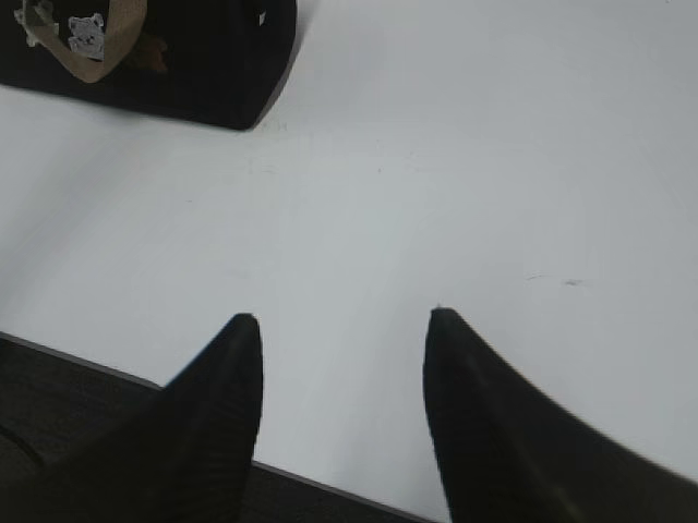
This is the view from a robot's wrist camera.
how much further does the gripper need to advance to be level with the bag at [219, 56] About 32.4 cm.
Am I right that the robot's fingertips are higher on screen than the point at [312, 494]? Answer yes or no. Yes.
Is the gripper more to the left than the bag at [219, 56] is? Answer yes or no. No.
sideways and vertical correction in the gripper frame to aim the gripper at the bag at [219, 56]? Left 8.8 cm / up 3.4 cm.
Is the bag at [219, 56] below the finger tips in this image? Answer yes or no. No.
